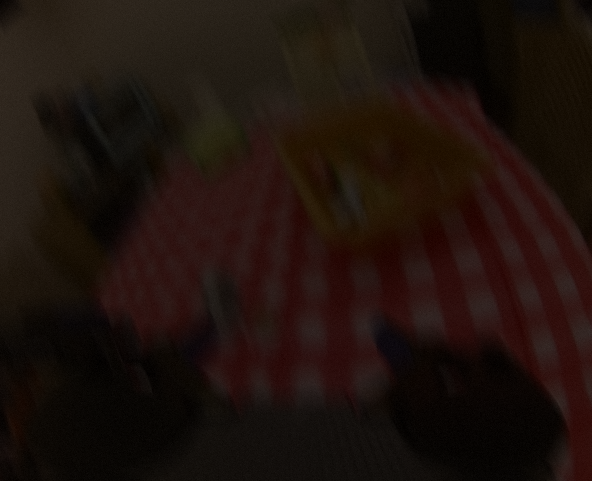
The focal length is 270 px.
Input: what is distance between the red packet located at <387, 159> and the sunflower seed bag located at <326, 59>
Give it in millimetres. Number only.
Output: 380
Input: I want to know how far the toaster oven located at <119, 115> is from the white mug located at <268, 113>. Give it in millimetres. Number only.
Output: 1008
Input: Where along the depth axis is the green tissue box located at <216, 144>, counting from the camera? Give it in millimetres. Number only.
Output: 559
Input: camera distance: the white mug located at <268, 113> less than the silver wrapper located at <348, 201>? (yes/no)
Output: no
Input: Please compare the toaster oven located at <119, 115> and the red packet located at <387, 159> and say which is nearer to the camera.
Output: red packet
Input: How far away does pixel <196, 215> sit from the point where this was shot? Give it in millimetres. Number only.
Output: 494
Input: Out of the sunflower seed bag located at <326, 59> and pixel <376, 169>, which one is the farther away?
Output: sunflower seed bag located at <326, 59>
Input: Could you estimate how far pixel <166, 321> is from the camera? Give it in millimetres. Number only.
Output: 345
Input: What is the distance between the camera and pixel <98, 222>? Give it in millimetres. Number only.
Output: 1090
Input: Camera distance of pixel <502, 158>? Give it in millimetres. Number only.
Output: 318
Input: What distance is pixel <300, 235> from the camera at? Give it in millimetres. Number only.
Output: 354
